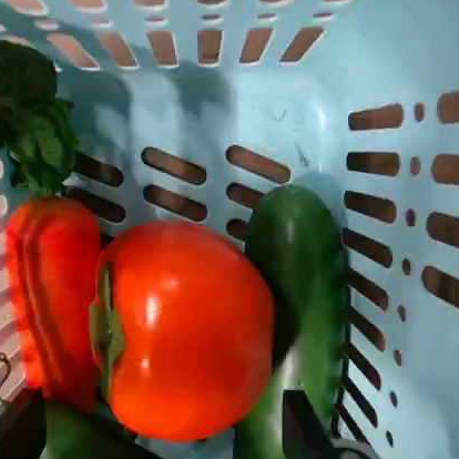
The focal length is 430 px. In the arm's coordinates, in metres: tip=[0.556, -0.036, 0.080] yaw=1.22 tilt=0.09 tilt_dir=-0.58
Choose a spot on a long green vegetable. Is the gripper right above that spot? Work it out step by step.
Long green vegetable: pixel (297, 309)
Going straight down, the gripper lands at: (166, 396)
Offset right in the picture ≈ 0.054 m
Offset up in the picture ≈ 0.022 m
Picture right, in the arm's axes = (cos(yaw), sin(yaw)) = (cos(1.22), sin(1.22)) = (0.344, 0.939)
Picture up, in the arm's axes = (-sin(yaw), cos(yaw)) = (-0.939, 0.344)
Move = offset right × picture right + offset up × picture up = 0.054 × (0.344, 0.939) + 0.022 × (-0.939, 0.344) = (-0.002, 0.058) m
New position = tip + move = (0.556, -0.036) + (-0.002, 0.058) = (0.554, 0.022) m
Length of the move = √((-0.002)² + 0.058²) = 0.058 m
Lined up (within 0.02 m)? 0.058 ≥ 0.02, so no
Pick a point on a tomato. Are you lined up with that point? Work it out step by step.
Tomato: pixel (186, 327)
Going straight down, the gripper lands at: (166, 396)
Offset right in the picture ≈ 0.008 m
Offset up in the picture ≈ 0.027 m
Picture right, in the arm's axes = (cos(yaw), sin(yaw)) = (cos(1.22), sin(1.22)) = (0.344, 0.939)
Picture up, in the arm's axes = (-sin(yaw), cos(yaw)) = (-0.939, 0.344)
Move = offset right × picture right + offset up × picture up = 0.008 × (0.344, 0.939) + 0.027 × (-0.939, 0.344) = (-0.023, 0.017) m
New position = tip + move = (0.556, -0.036) + (-0.023, 0.017) = (0.533, -0.019) m
Length of the move = √((-0.023)² + 0.017²) = 0.029 m
Lined up (within 0.02 m)? 0.029 ≥ 0.02, so no
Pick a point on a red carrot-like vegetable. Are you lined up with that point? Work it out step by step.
Red carrot-like vegetable: pixel (52, 299)
Going straight down, the gripper lands at: (166, 396)
Offset right in the picture ≈ -0.052 m
Offset up in the picture ≈ 0.025 m
Picture right, in the arm's axes = (cos(yaw), sin(yaw)) = (cos(1.22), sin(1.22)) = (0.344, 0.939)
Picture up, in the arm's axes = (-sin(yaw), cos(yaw)) = (-0.939, 0.344)
Move = offset right × picture right + offset up × picture up = -0.052 × (0.344, 0.939) + 0.025 × (-0.939, 0.344) = (-0.041, -0.040) m
New position = tip + move = (0.556, -0.036) + (-0.041, -0.040) = (0.515, -0.076) m
Length of the move = √((-0.041)² + (-0.040)²) = 0.057 m
Lined up (within 0.02 m)? 0.057 ≥ 0.02, so no
